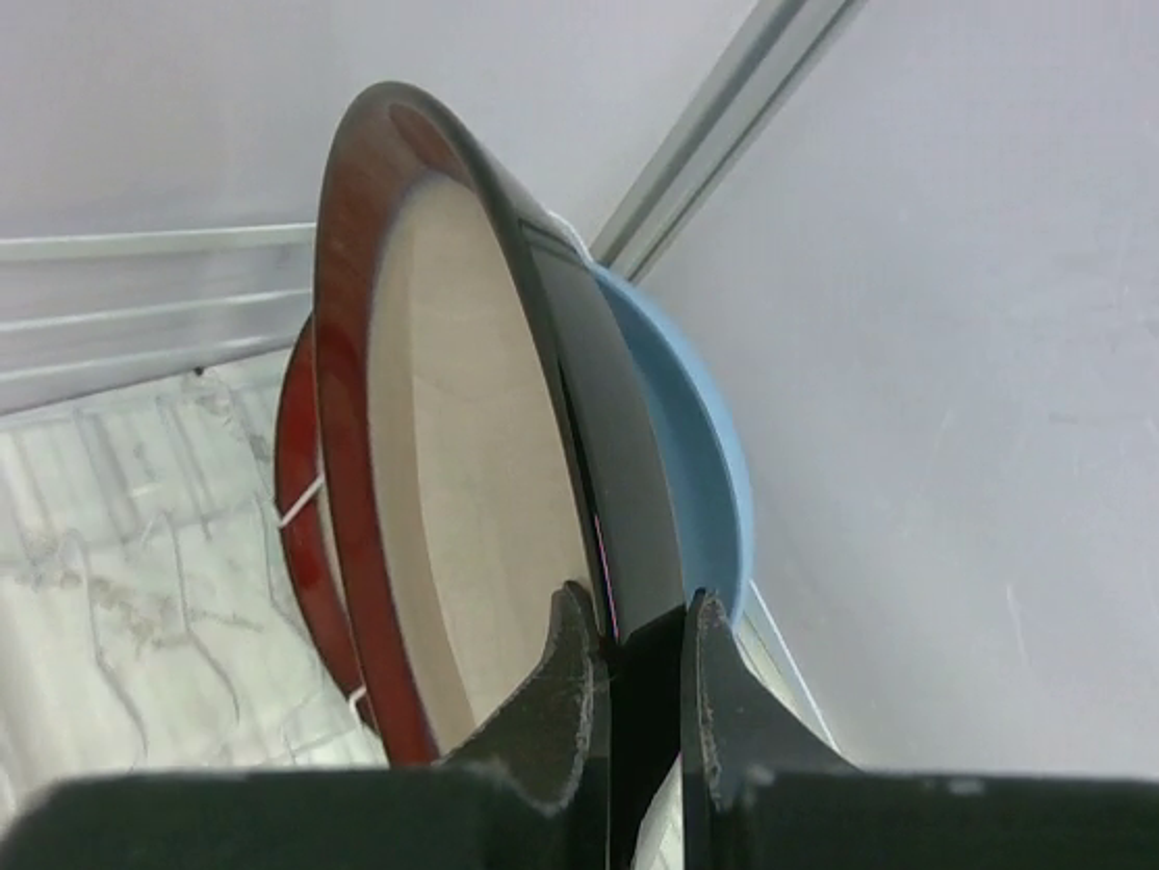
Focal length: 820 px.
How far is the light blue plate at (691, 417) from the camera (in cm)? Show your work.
Actual size: about 12.0 cm
Opposite edges: (651, 299), (740, 612)
Size in the image = sqrt((740 - 651)^2 + (612 - 299)^2) = 325 px
Depth = focal length * actual size / size in the image = 820 * 12.0 / 325 = 30.3 cm
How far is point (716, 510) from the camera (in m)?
0.291
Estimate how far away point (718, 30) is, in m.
0.381
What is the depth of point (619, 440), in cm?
11.9
